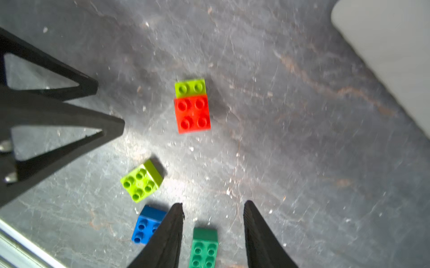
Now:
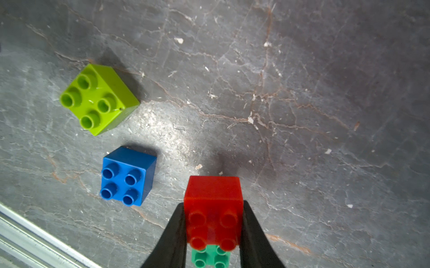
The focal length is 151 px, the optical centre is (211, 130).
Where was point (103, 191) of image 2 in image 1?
[136, 239]
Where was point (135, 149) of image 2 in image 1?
[155, 208]
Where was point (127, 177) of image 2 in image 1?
[153, 230]
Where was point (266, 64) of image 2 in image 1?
[237, 164]
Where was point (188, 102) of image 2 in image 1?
[192, 181]
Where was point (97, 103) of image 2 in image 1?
[145, 187]
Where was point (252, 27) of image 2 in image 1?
[230, 147]
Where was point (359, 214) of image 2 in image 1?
[290, 250]
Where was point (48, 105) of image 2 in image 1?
[101, 177]
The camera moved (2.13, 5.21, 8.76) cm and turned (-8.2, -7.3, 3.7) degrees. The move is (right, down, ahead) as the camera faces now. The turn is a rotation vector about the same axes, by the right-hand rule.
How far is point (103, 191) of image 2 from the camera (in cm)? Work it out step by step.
In image 1: (136, 239)
Lens distortion: small, but non-square pixels can throw off triangulation
Depth: about 11.0 cm
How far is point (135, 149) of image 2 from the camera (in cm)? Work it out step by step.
In image 1: (155, 208)
Lens distortion: small, but non-square pixels can throw off triangulation
Depth: about 12.5 cm
